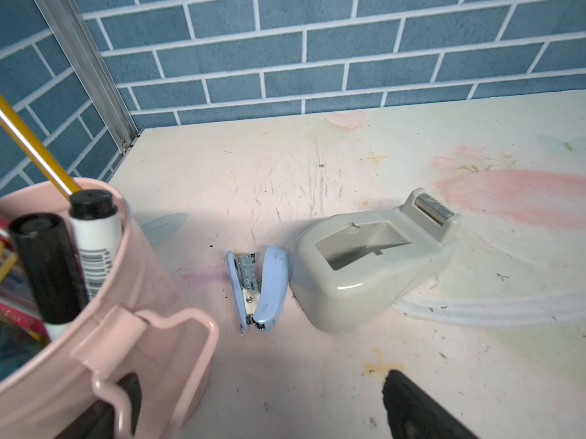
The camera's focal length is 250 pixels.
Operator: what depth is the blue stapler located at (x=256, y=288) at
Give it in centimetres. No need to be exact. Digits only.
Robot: 17
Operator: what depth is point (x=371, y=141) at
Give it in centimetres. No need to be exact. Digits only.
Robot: 34
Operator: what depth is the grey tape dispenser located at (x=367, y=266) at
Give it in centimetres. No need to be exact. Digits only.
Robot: 15
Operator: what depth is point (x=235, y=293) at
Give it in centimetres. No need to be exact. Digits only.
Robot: 16
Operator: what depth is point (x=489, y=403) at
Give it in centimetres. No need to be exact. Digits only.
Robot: 15
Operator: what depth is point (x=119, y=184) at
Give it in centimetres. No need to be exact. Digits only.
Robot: 29
